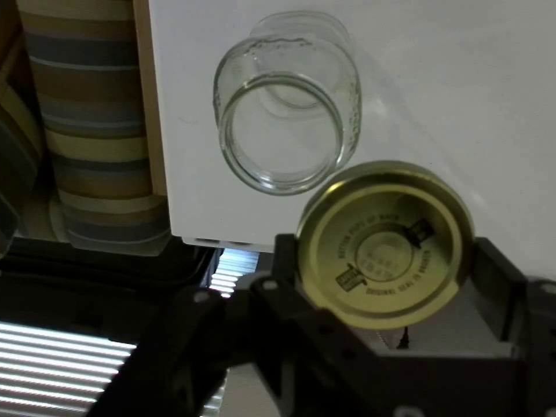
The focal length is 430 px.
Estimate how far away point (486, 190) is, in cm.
39.8
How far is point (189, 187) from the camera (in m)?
0.416
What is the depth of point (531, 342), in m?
0.093
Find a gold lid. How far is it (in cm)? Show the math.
Pixel: (384, 295)
Edge pixels: (300, 234), (466, 261)
Size in the image = √((466 − 300)² + (261 − 234)²) = 168 px
Actual size ≈ 6.2 cm
Distance = focal length × actual size ÷ size in the image = 430 × 6.2 ÷ 168 = 15.9 cm
